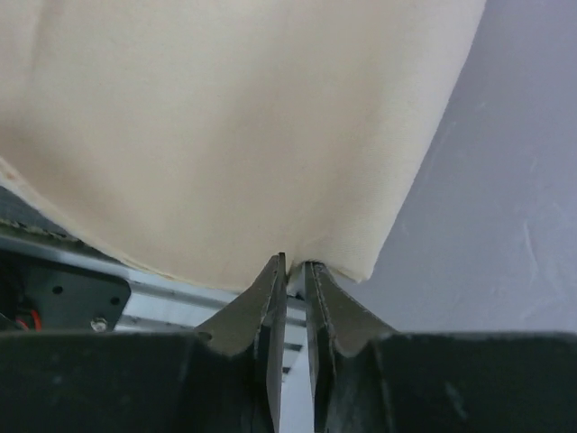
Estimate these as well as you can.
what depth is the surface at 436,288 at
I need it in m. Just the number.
0.356

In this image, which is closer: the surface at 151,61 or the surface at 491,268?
surface at 151,61

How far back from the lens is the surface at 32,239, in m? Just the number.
0.260

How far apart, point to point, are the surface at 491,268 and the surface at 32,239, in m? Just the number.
0.348

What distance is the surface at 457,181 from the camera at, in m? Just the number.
0.370

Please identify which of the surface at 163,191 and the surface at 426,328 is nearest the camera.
surface at 163,191

